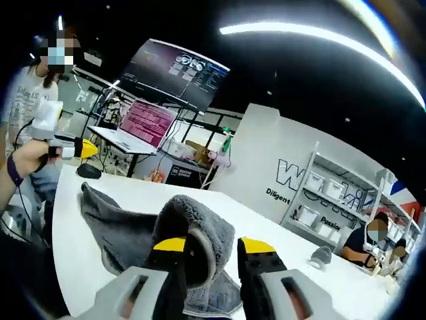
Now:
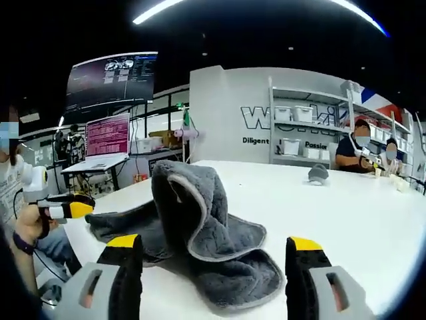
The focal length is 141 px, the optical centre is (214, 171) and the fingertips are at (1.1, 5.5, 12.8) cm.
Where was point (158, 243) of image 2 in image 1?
[135, 259]
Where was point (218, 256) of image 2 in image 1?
[187, 308]
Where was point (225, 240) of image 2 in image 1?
[203, 297]
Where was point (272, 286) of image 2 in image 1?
out of view
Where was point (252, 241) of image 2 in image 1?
[227, 304]
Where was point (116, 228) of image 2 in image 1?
[103, 217]
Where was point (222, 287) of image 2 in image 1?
out of view
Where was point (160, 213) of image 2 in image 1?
[155, 234]
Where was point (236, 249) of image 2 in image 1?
[208, 307]
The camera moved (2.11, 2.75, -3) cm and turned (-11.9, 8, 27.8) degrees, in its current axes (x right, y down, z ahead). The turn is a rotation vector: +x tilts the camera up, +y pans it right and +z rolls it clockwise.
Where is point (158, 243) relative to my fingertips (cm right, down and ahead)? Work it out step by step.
Match in image 1: (135, 259)
Lens distortion: too large to triangulate
Depth ≈ 21.5 cm
Right of the camera ≈ -9.9 cm
Down from the camera ≈ 12.7 cm
From the fingertips = (right, down, depth) - fingertips = (-9.9, 12.7, 21.5) - (1.1, 5.5, 12.8) = (-11.0, 7.2, 8.7) cm
If I closed now, would that point be between the fingertips? no
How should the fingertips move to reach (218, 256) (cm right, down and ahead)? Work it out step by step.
Match in image 1: (187, 308)
Lens distortion: too large to triangulate
Depth ≈ 17.6 cm
Right of the camera ≈ 0.6 cm
Down from the camera ≈ 12.1 cm
From the fingertips = (right, down, depth) - fingertips = (0.6, 12.1, 17.6) - (1.1, 5.5, 12.8) = (-0.5, 6.6, 4.8) cm
If I closed now, would that point be between the fingertips? no
